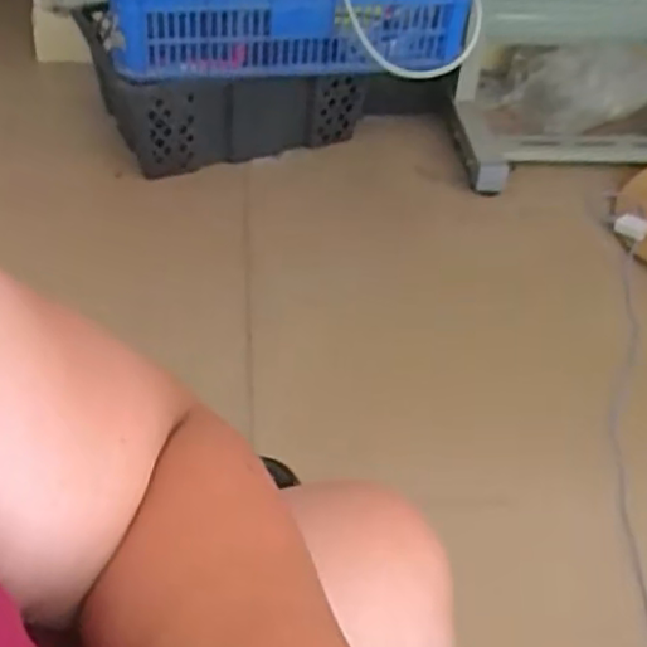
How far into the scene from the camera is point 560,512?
3.263 feet

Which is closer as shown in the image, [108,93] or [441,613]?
[441,613]

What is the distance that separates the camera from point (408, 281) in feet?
5.026

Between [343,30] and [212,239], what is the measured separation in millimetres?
429

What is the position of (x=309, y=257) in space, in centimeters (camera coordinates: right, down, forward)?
(-2.7, -12.1, 151.6)

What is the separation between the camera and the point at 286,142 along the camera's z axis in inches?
60.03

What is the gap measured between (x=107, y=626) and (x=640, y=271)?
1.249 meters

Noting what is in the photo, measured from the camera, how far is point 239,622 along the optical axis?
25.5cm

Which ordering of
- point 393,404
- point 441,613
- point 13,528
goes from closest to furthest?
point 13,528
point 441,613
point 393,404

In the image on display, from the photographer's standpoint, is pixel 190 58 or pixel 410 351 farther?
pixel 410 351

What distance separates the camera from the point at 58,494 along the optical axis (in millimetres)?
251

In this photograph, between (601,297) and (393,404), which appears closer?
(601,297)

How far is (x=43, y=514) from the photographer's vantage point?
0.815 ft

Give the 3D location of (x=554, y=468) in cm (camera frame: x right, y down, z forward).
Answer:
(39.7, 25.0, 147.0)

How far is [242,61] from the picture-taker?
128.7 centimetres

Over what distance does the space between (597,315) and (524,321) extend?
133mm

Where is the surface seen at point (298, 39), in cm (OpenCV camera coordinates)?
(-3.7, -43.3, 125.5)

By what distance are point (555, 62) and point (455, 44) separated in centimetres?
34.2

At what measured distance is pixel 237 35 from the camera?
48.39 inches

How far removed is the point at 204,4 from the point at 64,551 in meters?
1.067

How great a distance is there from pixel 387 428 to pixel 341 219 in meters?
0.391

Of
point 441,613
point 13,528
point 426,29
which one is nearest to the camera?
point 13,528

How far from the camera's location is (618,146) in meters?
1.625
